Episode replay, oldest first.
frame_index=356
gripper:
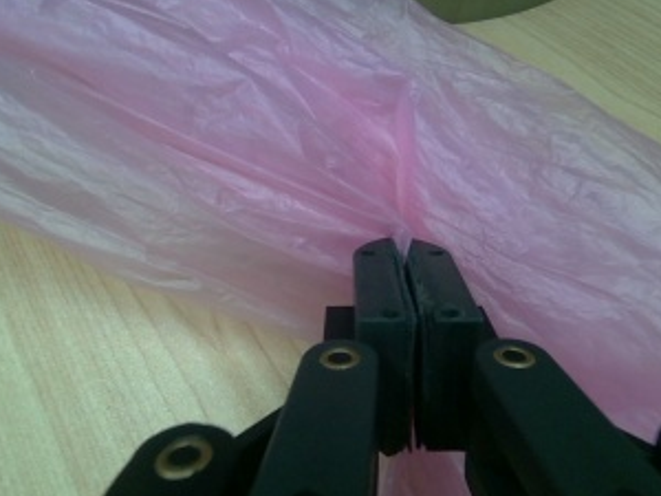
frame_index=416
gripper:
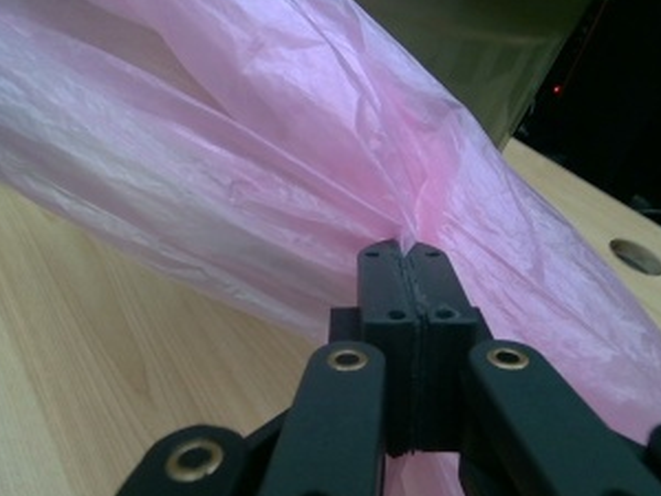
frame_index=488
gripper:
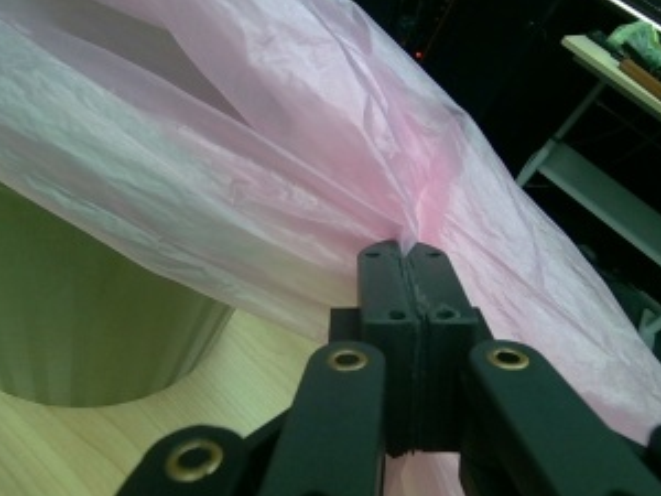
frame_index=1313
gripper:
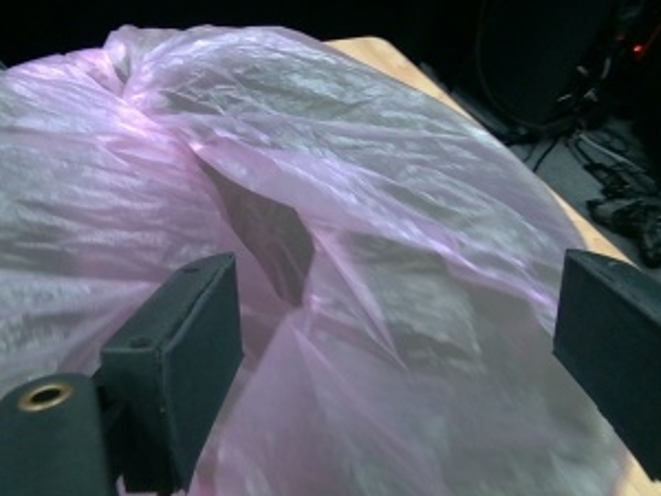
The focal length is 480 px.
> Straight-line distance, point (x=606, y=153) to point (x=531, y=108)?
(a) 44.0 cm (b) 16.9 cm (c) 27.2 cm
a
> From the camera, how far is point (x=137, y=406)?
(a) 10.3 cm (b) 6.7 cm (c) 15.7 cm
b
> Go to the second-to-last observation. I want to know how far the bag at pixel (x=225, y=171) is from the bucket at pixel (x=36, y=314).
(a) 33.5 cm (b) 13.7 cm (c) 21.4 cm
b
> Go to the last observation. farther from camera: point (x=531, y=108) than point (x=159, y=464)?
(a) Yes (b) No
a
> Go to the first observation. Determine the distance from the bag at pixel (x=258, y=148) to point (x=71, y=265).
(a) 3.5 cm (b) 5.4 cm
b
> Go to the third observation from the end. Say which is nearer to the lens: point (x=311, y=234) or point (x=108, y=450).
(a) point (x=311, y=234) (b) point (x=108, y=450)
a
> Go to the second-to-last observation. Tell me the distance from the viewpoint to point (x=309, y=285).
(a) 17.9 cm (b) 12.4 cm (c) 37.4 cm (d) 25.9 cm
b
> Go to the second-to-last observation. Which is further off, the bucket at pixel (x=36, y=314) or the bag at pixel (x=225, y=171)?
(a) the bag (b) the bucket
b
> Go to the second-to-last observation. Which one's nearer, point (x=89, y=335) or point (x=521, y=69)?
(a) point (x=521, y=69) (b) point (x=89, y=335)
b
